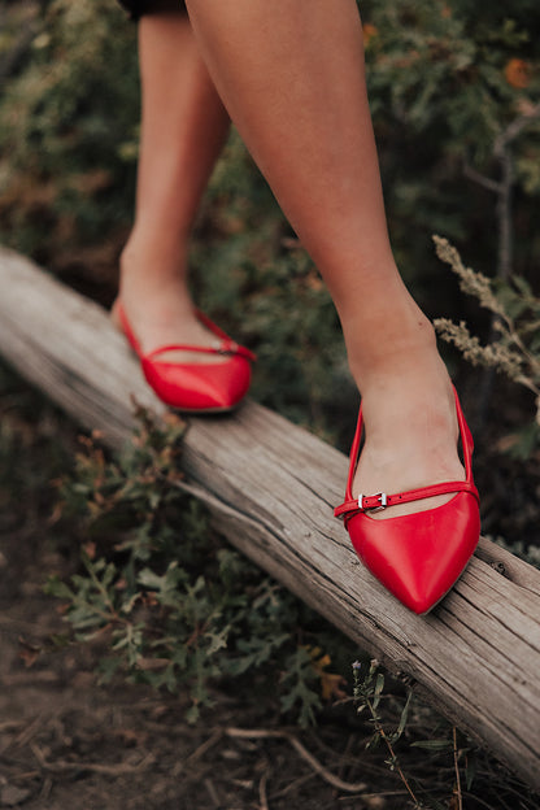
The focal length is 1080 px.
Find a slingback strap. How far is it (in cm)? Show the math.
Position in the image: (400, 497)
Edge pixels: (334, 510), (474, 486)
Size in the image = √((474 - 334)² + (510 - 486)²) = 142 px
Real size ≈ 9.6 cm
Depth = focal length · real size / size in the image = 1080 · 9.6 / 142 = 73.0 cm
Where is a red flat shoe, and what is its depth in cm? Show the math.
Position in the image: (419, 534)
Edge pixels: (404, 604), (456, 393)
Size in the image = √((456 - 404)² + (604 - 393)²) = 217 px
Real size ≈ 14.1 cm
Depth = focal length · real size / size in the image = 1080 · 14.1 / 217 = 70.2 cm
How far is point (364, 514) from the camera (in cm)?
73.1
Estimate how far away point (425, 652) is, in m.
0.699
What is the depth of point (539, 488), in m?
1.027
